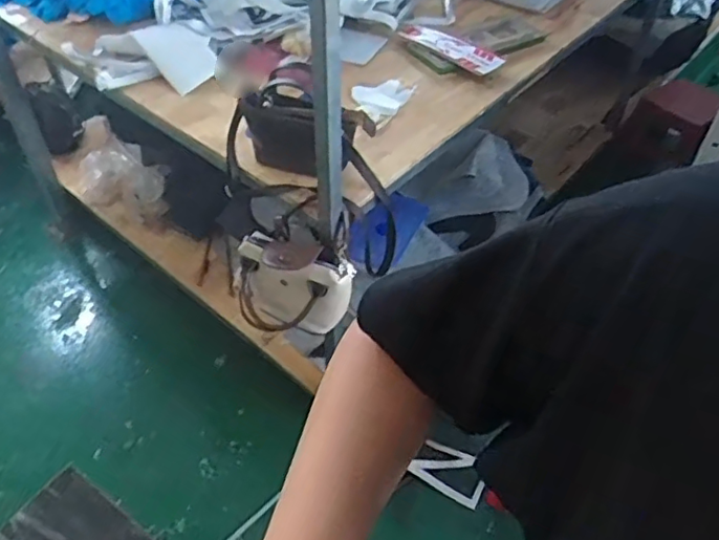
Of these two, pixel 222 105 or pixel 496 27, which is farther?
pixel 496 27

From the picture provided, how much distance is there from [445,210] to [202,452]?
0.862 metres

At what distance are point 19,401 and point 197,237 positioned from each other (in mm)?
648

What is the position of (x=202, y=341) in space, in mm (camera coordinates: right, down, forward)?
(-434, 194, 1735)

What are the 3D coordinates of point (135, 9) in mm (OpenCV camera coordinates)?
(-563, -654, 1511)

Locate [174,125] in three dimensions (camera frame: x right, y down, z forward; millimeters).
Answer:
(-380, -297, 1253)

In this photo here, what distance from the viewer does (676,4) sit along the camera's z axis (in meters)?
2.269

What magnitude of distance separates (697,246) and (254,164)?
96.7 centimetres

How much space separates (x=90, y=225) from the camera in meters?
2.054

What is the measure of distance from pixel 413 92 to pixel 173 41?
54.8cm

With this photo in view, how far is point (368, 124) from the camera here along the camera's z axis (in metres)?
1.073

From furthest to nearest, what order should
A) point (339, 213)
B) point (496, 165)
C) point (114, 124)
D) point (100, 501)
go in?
point (114, 124) → point (496, 165) → point (339, 213) → point (100, 501)

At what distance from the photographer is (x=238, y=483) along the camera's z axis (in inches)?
59.06

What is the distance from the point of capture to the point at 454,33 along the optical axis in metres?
1.486

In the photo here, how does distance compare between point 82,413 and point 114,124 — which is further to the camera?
point 114,124

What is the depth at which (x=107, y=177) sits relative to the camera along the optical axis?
1987 mm

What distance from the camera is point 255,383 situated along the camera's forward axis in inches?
64.38

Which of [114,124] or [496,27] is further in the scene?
[114,124]

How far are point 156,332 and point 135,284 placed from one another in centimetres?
30.6

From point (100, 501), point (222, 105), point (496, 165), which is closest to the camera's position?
point (100, 501)

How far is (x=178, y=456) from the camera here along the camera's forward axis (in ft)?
5.037

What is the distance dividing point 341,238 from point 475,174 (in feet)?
2.259

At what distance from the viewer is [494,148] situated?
5.672ft
